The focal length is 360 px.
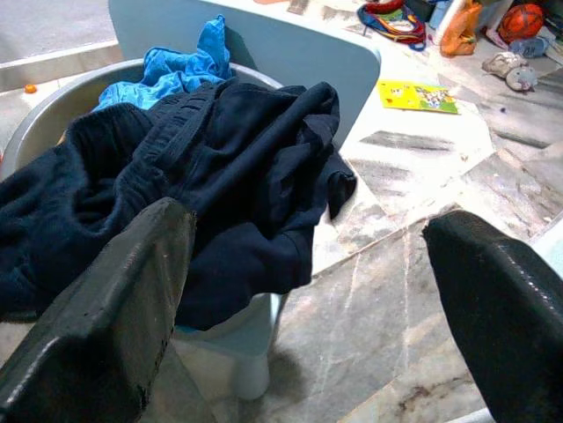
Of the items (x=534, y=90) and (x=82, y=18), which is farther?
(x=534, y=90)

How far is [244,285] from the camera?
27.5cm

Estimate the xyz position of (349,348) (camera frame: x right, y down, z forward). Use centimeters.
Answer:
(15.5, 31.4, 80.8)

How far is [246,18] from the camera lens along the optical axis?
0.427 m

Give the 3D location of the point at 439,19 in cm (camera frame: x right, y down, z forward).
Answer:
(71.0, -86.0, 158.0)

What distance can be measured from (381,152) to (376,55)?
0.775m

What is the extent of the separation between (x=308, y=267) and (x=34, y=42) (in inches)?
49.83

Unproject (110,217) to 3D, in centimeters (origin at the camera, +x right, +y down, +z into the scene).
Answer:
(-12.1, 0.5, 25.0)

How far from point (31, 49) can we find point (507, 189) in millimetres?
1591

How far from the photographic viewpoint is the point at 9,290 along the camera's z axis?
0.768ft

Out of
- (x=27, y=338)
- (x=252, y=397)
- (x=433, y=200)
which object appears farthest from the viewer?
(x=433, y=200)

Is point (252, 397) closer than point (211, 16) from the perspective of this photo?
No

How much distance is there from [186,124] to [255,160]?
0.063 metres

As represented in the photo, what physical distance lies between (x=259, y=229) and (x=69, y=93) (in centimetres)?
27.8

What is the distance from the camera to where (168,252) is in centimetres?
8.1

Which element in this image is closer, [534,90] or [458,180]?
[458,180]

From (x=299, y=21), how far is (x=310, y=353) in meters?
0.661

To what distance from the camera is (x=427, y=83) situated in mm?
1410

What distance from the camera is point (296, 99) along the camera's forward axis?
33.2 cm

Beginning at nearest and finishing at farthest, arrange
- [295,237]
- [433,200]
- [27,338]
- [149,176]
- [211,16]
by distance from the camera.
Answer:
[27,338]
[149,176]
[295,237]
[211,16]
[433,200]

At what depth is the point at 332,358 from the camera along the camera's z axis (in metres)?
0.792

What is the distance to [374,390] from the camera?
2.506 feet

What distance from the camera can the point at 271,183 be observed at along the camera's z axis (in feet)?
0.965
